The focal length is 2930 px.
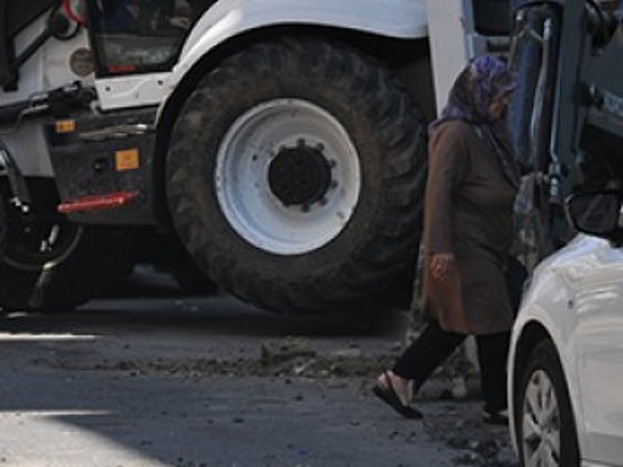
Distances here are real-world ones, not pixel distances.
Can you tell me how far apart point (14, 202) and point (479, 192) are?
202 inches

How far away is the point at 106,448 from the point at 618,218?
10.2 ft

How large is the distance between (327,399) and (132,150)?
350 centimetres

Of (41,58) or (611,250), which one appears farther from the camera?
(41,58)

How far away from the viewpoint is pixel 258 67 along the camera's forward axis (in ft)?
53.4

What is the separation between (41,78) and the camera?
57.7ft

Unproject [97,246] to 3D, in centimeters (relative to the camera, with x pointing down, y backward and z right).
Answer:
(8, -1803, -132)

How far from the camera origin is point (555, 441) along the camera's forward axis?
9910mm

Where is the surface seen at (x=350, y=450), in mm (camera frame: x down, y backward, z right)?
(876, -11860, 156)

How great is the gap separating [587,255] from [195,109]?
6.89 meters

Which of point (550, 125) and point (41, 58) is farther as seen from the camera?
point (41, 58)

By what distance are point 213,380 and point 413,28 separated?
2.62 meters

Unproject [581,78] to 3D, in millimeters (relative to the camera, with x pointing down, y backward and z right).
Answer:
(-758, -14252, 1319)

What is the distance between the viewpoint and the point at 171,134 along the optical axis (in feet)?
54.4

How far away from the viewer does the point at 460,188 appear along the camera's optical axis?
41.5 ft

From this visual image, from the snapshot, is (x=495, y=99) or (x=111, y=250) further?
(x=111, y=250)

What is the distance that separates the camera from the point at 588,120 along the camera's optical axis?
14.5m

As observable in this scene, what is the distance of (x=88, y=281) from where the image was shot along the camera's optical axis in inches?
715

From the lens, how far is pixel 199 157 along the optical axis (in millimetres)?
16330

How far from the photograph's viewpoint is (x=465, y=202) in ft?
41.6

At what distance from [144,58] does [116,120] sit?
395 mm

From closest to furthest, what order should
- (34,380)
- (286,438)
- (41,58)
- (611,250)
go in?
(611,250) < (286,438) < (34,380) < (41,58)

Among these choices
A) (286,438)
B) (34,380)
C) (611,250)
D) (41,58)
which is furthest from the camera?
(41,58)
